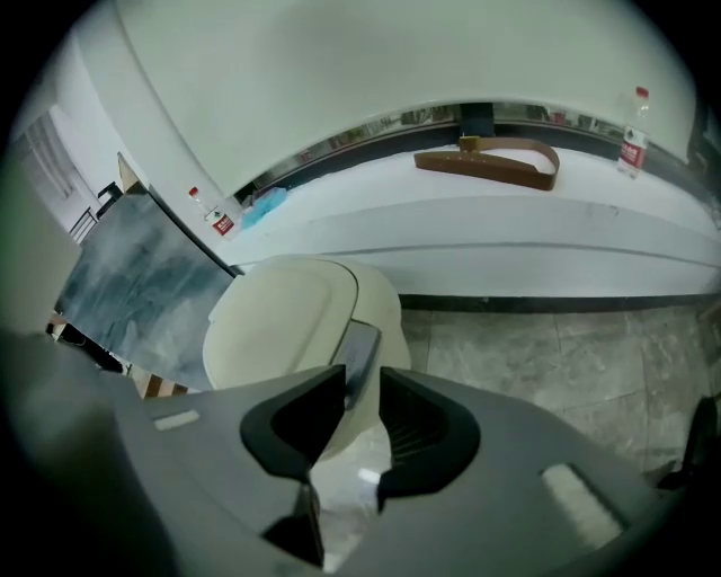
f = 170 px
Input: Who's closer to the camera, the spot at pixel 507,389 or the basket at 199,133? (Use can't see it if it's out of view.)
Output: can't see it
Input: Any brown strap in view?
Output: yes
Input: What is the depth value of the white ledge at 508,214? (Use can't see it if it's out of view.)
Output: 19.7 centimetres
